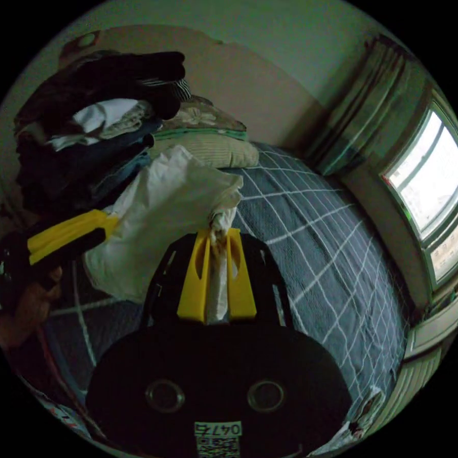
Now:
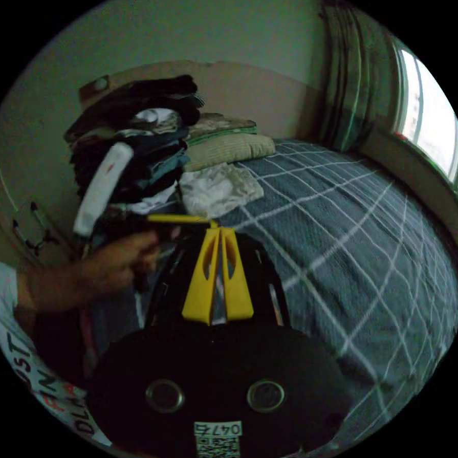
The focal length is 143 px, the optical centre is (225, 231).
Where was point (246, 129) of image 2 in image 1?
[234, 132]
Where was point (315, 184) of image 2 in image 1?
[288, 218]
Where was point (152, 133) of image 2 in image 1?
[96, 140]
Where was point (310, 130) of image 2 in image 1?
[299, 143]
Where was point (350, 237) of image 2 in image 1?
[304, 291]
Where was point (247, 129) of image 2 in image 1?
[234, 133]
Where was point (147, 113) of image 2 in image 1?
[90, 114]
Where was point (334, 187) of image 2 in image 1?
[305, 225]
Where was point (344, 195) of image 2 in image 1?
[312, 237]
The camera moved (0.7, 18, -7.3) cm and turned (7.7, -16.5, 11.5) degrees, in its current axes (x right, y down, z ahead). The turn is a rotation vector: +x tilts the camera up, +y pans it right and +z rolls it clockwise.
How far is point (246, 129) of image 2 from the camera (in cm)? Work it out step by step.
In image 1: (234, 132)
Lens distortion: too large to triangulate
Depth by eye ≈ 70.4 cm
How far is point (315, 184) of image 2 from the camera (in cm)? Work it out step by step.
In image 1: (288, 218)
Lens distortion: too large to triangulate
Depth by eye ≈ 62.3 cm
